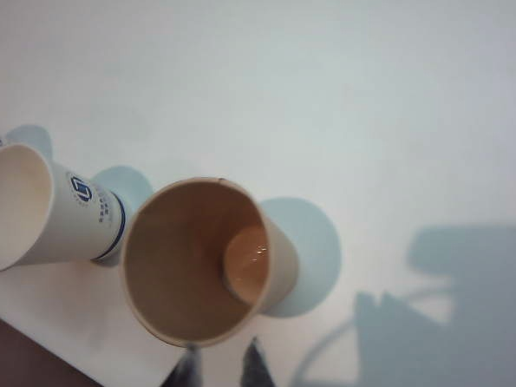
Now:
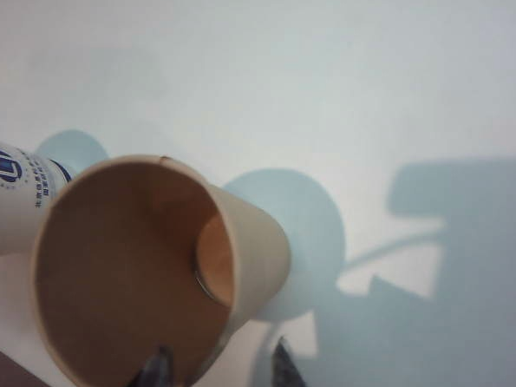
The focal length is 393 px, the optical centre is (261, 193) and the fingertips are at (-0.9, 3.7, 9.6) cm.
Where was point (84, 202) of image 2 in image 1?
[159, 210]
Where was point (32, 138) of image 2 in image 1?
[88, 171]
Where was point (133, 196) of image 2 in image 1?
[189, 208]
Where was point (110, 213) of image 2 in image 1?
[172, 221]
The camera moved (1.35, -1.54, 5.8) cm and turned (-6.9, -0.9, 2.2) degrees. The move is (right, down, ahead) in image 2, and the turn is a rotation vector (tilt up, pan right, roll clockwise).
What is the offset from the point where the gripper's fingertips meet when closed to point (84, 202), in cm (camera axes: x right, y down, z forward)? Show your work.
In image 1: (159, 210)
Lens distortion: small
Without the rotation = (159, 210) rotated by (6.9, 0.9, -2.2) degrees = (165, 166)
Parallax in x = 165 − 84 = 81 px
Pixels from centre = 165 − 261 = -96 px
Depth = (focal length × move right − pixels from centre × move ahead) / parallax = (393 × 1.35 − (-96) × 5.8) / 81 = (530.55 − (-556.8)) / 81 = 1087.35 / 81 = 13.4 cm
Right of the camera = (x − centre x) × depth / focal length = (84 − 261) × 13.4 / 393 = -6.0 cm
Down from the camera = (y − centre y) × depth / focal length = (202 − 193) × 13.4 / 393 = 0.3 cm
Offset = (right, down, depth) − fingertips = (-6.0, 0.3, 13.4) − (-0.9, 3.7, 9.6) = (-5.1, -3.4, 3.8) cm
If I closed now, would that point be between the fingertips? no
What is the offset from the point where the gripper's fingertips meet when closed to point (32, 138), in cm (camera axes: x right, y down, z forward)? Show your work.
In image 1: (88, 171)
Lens distortion: small
Without the rotation = (88, 171) rotated by (6.9, 0.9, -2.2) degrees = (91, 130)
Parallax in x = 91 − 32 = 59 px
Pixels from centre = 91 − 261 = -170 px
Depth = (focal length × move right − pixels from centre × move ahead) / parallax = (393 × 1.35 − (-170) × 5.8) / 59 = (530.55 − (-986)) / 59 = 1516.55 / 59 = 25.7 cm
Right of the camera = (x − centre x) × depth / focal length = (32 − 261) × 25.7 / 393 = -15.0 cm
Down from the camera = (y − centre y) × depth / focal length = (138 − 193) × 25.7 / 393 = -3.6 cm
Offset = (right, down, depth) − fingertips = (-15.0, -3.6, 25.7) − (-0.9, 3.7, 9.6) = (-14.1, -7.3, 16.1) cm
If I closed now, would that point be between the fingertips? no
